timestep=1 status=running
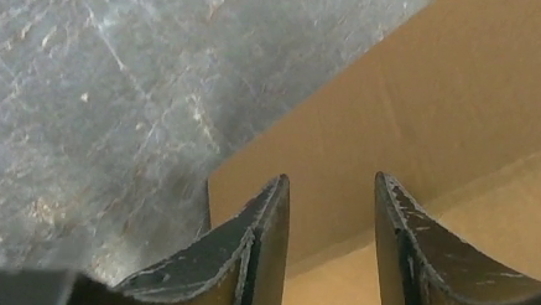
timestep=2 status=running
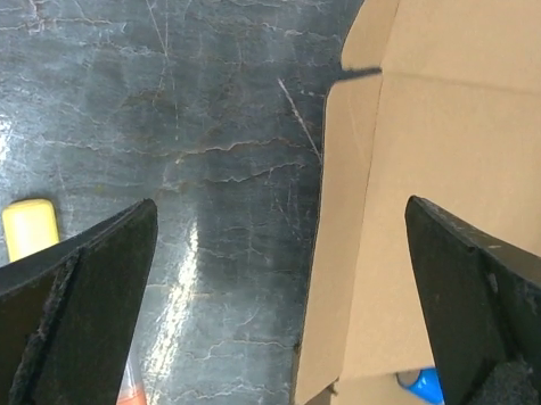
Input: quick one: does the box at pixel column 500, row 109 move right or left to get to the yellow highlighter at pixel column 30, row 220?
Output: left
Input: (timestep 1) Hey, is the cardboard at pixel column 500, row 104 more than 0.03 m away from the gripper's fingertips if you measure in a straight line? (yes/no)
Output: yes
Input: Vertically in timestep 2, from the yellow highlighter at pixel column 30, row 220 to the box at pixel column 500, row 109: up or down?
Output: up
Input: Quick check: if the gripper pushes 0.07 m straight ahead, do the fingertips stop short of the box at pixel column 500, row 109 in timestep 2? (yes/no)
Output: yes
